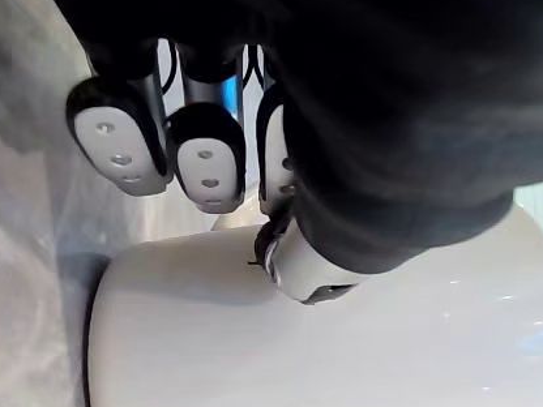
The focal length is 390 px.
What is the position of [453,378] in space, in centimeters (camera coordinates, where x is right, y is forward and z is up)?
(5.0, 10.6, -4.8)

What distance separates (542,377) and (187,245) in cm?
11.6

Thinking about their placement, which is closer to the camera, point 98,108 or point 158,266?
point 98,108

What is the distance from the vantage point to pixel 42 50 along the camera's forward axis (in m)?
0.093

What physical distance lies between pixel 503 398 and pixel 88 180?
0.129 meters

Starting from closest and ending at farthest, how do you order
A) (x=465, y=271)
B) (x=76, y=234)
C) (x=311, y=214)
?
(x=311, y=214) → (x=76, y=234) → (x=465, y=271)

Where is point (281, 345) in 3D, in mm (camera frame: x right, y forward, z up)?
(3, 106, -39)

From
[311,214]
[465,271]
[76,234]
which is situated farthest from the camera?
[465,271]

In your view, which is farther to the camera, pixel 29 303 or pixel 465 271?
pixel 465 271

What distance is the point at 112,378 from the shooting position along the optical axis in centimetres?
11.4

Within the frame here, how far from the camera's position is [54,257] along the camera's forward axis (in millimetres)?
90

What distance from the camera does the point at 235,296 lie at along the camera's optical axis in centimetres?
12.2

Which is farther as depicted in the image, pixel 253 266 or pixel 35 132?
pixel 253 266

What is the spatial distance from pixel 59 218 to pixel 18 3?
4.7 cm

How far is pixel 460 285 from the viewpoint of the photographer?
0.121 m

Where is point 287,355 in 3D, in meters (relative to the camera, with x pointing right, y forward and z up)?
(0.004, 0.105, -0.042)

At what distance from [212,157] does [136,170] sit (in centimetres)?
2.3

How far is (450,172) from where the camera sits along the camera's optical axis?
53 millimetres

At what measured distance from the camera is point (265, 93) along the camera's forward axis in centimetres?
9.2

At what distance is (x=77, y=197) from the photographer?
104 mm

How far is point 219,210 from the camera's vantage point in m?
0.128
